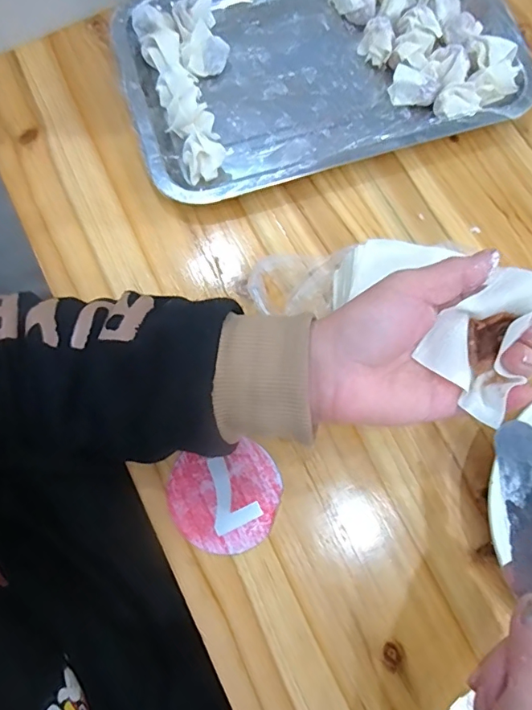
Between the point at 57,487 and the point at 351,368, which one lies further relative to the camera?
the point at 57,487

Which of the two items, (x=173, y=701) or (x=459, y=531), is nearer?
(x=459, y=531)

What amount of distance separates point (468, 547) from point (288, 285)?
0.692 ft

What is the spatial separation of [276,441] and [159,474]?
81 millimetres

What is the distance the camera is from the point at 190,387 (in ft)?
0.820

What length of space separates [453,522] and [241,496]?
138 mm

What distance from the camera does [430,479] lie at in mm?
325

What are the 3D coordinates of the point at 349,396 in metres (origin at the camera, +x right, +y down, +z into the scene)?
(0.042, 0.021, 0.250)

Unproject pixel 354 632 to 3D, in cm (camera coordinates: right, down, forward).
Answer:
(5.4, 17.1, 30.1)

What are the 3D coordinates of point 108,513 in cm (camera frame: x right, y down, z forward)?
(-13.2, 13.3, 40.1)

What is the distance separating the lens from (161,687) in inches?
14.94

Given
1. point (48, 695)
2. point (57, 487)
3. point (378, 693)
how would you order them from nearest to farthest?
1. point (48, 695)
2. point (378, 693)
3. point (57, 487)

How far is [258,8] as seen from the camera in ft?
1.340

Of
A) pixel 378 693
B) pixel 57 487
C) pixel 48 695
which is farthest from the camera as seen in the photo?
pixel 57 487

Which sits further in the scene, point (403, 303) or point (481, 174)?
point (481, 174)

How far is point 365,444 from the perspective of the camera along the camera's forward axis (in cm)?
32.8

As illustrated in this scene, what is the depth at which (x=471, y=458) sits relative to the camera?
0.327 m

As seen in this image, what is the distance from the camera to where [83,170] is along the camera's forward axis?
375 millimetres

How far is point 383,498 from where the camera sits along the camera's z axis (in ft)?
1.057

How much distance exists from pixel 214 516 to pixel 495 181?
325 millimetres

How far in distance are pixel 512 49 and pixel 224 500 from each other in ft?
1.292

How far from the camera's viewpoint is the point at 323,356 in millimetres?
247

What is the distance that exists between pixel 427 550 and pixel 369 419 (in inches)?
4.76
